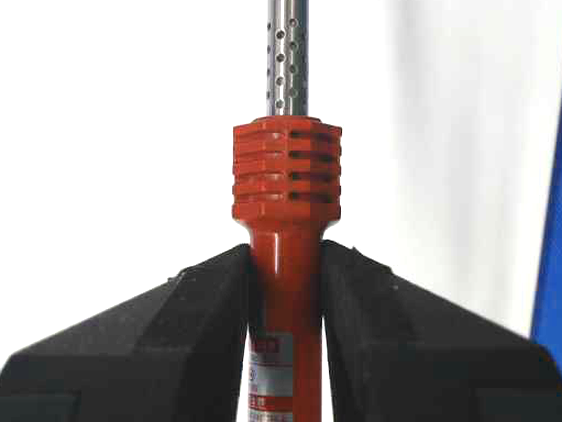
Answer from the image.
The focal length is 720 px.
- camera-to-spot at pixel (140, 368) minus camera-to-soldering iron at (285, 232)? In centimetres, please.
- Something like -7.5 centimetres.
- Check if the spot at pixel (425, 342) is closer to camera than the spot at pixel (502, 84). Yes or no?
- Yes.
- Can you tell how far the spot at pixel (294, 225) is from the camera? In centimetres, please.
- About 15.4 centimetres from the camera.
